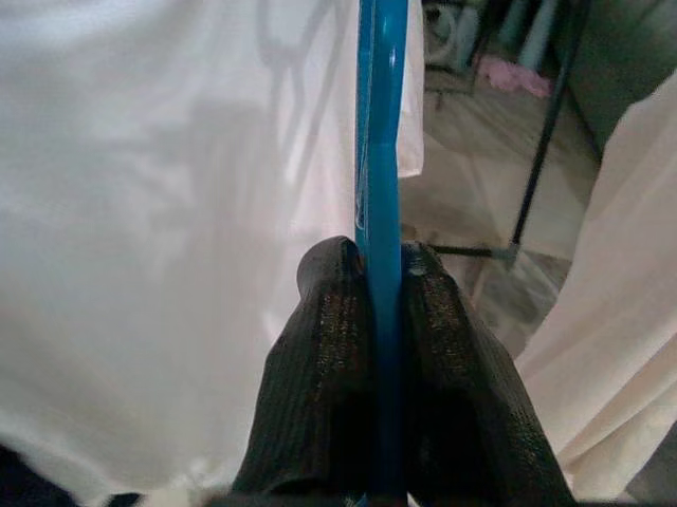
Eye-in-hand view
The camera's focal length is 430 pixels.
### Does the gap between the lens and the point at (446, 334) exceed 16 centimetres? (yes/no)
No.

